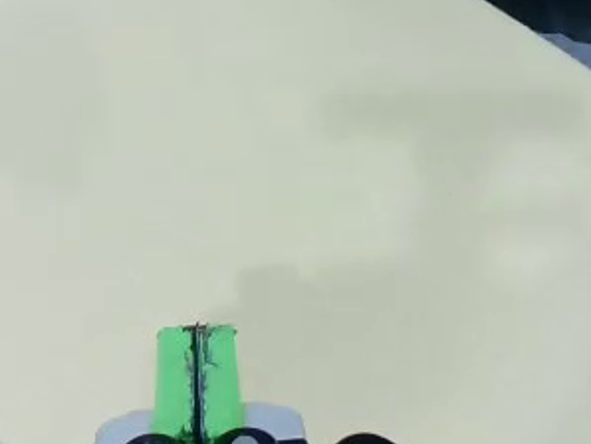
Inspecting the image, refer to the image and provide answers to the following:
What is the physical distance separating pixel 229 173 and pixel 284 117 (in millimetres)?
24

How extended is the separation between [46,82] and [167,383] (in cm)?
13.6

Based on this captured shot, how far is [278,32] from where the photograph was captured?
217mm

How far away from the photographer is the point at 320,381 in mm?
227

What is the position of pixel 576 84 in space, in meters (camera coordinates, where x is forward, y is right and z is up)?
(0.217, 0.092, 0.042)

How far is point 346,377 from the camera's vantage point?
0.743 feet

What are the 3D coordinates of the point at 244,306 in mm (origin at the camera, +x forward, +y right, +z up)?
(225, -16, -27)

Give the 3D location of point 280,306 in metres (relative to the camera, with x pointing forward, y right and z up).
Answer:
(0.225, -0.004, -0.027)

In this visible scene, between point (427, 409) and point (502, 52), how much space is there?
0.380 feet

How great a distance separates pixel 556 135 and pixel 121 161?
139mm

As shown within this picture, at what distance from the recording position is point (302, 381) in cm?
22.7

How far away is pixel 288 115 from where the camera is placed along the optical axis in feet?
0.72

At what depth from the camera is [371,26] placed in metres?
0.22

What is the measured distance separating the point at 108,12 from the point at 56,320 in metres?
0.10

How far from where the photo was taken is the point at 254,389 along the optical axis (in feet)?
0.74

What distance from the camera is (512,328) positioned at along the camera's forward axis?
22.4 cm

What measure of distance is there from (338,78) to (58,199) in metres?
0.10

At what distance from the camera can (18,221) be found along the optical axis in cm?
22.4
